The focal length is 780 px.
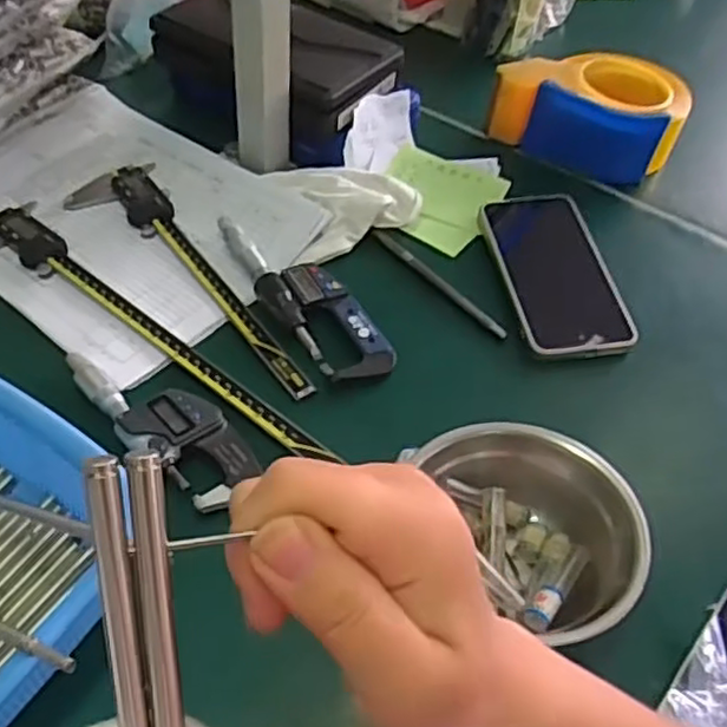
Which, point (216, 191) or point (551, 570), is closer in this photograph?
point (551, 570)

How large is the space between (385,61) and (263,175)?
4.93 inches

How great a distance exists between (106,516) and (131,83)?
0.65 meters

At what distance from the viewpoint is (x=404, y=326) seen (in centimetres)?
55.5

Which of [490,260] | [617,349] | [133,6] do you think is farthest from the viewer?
[133,6]

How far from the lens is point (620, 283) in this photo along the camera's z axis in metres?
0.58

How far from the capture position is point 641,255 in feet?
2.01

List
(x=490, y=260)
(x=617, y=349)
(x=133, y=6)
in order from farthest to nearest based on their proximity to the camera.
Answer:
(x=133, y=6)
(x=490, y=260)
(x=617, y=349)

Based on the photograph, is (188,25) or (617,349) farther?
(188,25)

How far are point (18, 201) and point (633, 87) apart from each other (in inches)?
19.45

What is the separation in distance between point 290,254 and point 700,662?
0.54m

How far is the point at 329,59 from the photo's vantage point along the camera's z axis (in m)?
0.64

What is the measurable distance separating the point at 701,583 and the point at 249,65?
45.0cm

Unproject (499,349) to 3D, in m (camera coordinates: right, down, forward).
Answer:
(0.090, -0.007, 0.547)

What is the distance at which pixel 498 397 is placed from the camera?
1.709 feet

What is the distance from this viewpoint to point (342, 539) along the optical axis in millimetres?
183

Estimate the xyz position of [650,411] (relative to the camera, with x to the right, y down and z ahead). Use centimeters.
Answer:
(17.8, 3.3, 51.3)

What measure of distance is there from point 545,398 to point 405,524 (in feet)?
1.16

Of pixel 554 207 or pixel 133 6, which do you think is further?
pixel 133 6

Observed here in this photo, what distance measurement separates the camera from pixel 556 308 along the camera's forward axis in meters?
0.55

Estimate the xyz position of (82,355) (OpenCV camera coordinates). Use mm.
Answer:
(-193, -5, 517)

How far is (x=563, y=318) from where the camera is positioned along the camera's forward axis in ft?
1.80

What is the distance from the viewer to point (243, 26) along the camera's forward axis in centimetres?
55.9
